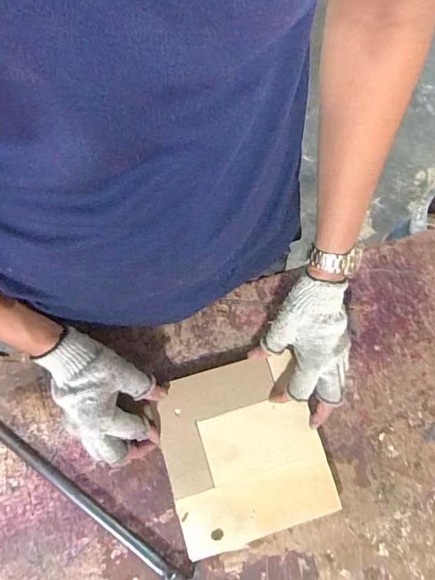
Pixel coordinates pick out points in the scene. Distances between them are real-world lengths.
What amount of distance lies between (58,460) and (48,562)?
0.104 m

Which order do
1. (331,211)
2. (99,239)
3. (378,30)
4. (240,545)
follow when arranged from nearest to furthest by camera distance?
(99,239) < (378,30) < (331,211) < (240,545)

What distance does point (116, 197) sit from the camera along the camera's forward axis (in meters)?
0.270

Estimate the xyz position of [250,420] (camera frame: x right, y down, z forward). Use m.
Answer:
(0.038, 0.151, 0.526)

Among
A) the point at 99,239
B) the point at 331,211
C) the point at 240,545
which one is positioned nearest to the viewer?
the point at 99,239

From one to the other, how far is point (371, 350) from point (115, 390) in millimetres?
315

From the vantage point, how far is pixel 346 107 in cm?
39.0

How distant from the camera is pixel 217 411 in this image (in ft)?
1.719

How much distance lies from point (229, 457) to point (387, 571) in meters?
0.217

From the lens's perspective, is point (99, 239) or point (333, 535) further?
point (333, 535)

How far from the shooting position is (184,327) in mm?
555

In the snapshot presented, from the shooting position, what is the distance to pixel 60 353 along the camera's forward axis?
0.458 m

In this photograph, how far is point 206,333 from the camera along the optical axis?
55.5 cm

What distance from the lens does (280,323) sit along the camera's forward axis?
1.624 feet

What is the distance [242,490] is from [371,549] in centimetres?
16.2

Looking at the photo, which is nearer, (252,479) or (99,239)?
(99,239)

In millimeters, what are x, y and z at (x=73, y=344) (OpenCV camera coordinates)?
(-146, 56, 460)

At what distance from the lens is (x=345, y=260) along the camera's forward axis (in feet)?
1.512

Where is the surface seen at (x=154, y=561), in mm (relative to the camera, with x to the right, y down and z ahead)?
(-68, 292, 488)

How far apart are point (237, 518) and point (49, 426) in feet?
0.770

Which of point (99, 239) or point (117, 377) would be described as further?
point (117, 377)

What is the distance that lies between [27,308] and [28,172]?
217mm

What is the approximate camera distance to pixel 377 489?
0.528 m
